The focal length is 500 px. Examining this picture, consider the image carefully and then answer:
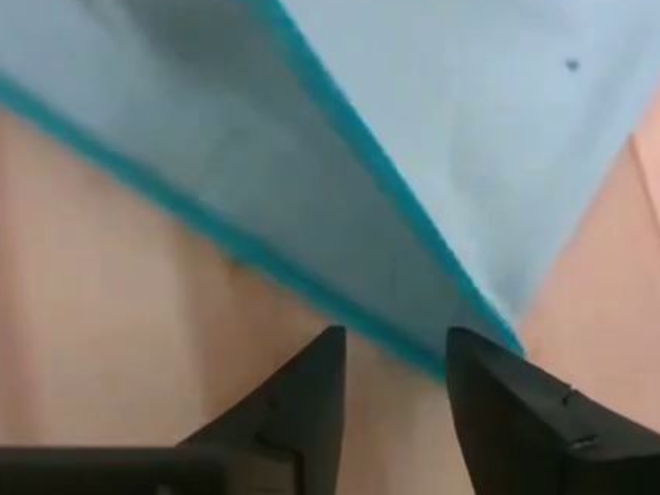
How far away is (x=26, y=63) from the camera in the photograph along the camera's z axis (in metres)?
0.12

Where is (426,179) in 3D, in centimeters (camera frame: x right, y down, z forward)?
(2.5, -1.7, 12.8)

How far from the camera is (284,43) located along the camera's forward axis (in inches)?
5.10

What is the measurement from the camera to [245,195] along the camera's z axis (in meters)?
0.12

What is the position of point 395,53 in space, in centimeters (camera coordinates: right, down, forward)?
(1.7, -5.1, 13.2)

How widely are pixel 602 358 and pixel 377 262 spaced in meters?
0.07

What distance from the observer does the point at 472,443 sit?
0.10m

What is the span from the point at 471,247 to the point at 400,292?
22 millimetres

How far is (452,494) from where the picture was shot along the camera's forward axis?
0.391 feet

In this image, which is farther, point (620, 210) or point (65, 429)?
point (620, 210)

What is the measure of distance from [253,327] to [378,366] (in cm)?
3.2

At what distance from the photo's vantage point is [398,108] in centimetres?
13.0

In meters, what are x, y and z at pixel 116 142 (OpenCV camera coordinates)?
(-0.050, -0.025, 0.120)

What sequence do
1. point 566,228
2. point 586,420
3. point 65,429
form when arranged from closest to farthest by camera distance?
point 586,420, point 65,429, point 566,228

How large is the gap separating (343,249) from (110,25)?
78 mm

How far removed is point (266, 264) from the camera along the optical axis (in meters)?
0.12

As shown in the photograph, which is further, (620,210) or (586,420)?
(620,210)

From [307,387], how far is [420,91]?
0.284ft

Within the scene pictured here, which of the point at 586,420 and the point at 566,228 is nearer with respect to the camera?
the point at 586,420

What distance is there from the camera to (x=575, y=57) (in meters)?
0.14

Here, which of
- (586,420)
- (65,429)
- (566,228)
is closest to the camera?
(586,420)

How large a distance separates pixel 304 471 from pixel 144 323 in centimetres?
6.2

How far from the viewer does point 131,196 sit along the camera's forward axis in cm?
12.0
